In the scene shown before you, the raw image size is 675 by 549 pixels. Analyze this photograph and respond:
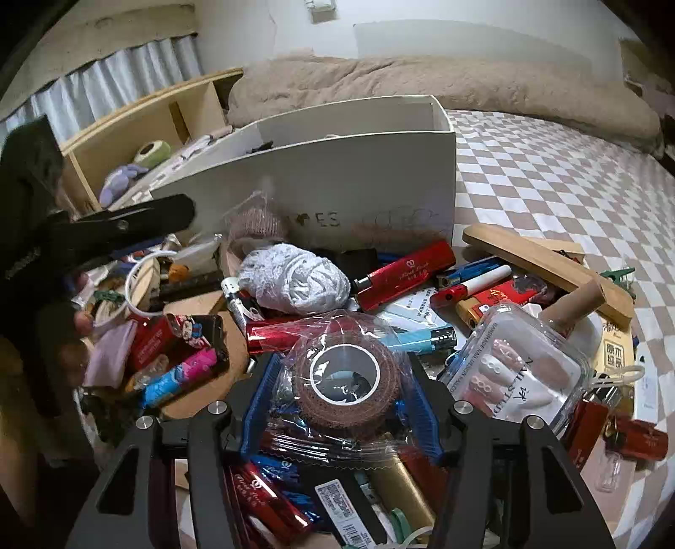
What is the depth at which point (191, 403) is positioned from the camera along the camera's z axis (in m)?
0.14

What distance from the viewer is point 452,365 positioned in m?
0.12

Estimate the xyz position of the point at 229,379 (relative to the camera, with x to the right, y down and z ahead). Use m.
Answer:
(-0.067, 0.054, 0.142)

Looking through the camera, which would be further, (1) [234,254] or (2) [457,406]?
(1) [234,254]

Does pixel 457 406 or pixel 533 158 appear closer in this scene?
pixel 457 406

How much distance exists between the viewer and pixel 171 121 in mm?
837

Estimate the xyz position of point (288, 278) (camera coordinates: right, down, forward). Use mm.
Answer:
(-33, -7, 162)

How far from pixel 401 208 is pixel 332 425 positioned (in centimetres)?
14.5

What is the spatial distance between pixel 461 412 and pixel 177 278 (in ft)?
0.79

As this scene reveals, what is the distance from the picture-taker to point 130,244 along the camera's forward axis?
8.3 cm

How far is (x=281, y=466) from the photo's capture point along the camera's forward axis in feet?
0.40

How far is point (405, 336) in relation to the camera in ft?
0.47

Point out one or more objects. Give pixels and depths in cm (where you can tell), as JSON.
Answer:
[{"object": "wooden shelf", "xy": [139, 130]}, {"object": "nail-tip case", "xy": [519, 372], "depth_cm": 10.3}]

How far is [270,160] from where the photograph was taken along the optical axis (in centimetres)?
16.9

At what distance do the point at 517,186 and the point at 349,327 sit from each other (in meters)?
0.34

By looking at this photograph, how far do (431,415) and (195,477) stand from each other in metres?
0.07

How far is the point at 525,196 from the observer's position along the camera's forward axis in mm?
268

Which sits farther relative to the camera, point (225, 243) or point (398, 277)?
point (225, 243)
